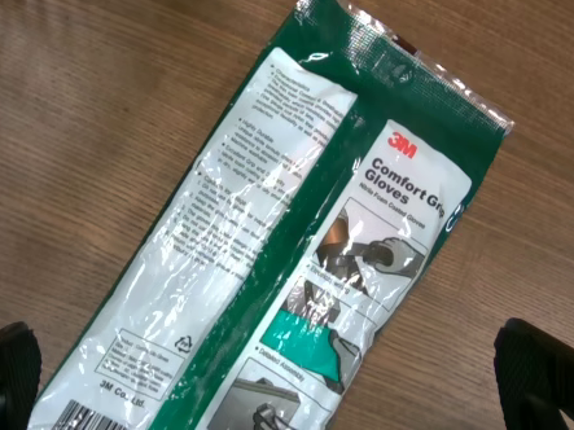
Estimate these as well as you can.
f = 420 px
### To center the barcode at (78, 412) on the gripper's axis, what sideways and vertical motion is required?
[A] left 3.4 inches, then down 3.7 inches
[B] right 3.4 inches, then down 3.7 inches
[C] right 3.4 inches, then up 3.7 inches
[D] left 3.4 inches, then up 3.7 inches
A

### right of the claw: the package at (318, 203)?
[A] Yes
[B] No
A

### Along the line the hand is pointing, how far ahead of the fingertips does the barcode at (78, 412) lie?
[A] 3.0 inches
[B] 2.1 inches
B

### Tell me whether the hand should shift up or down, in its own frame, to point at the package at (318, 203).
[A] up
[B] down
B

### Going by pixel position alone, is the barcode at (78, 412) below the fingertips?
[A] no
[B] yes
B

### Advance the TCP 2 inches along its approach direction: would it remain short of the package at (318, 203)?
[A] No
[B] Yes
B

